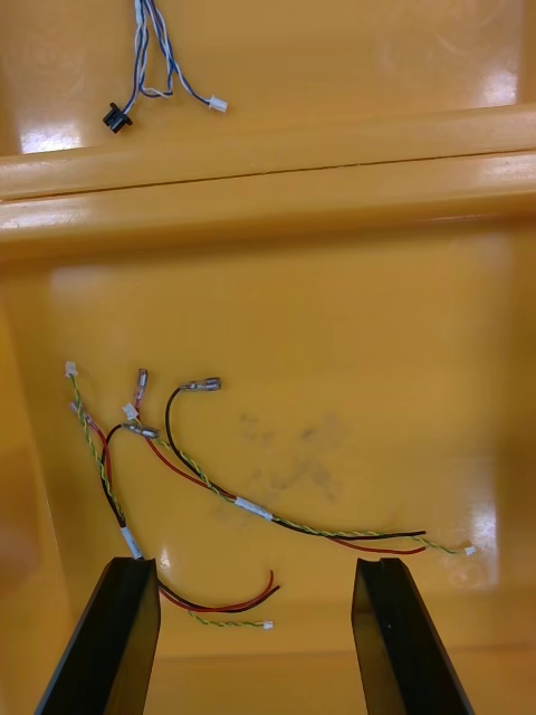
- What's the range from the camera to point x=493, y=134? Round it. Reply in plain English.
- The range from the camera to point x=493, y=134 is 16 centimeters.
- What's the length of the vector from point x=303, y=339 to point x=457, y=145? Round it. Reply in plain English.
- Straight-line distance, point x=303, y=339 to point x=457, y=145: 12 centimeters.
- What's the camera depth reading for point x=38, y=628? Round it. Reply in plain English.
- The estimated depth of point x=38, y=628 from the camera is 25 centimeters.
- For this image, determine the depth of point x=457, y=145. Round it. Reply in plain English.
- Along the camera's viewing axis, point x=457, y=145 is 16 centimeters out.
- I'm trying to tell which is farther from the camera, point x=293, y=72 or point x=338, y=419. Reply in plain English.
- Of point x=293, y=72 and point x=338, y=419, the one sitting further away is point x=338, y=419.
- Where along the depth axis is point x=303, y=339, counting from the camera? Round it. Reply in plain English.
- The distance from the camera to point x=303, y=339 is 24 centimeters.
